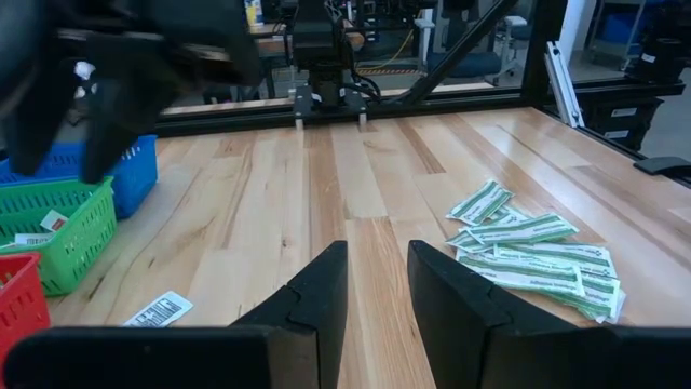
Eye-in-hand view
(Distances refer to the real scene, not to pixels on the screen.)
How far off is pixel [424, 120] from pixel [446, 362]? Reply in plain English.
Approximately 54.0 cm.

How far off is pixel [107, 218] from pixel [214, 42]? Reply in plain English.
Approximately 23.1 cm.

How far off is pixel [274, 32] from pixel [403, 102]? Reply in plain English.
Approximately 128.6 cm.

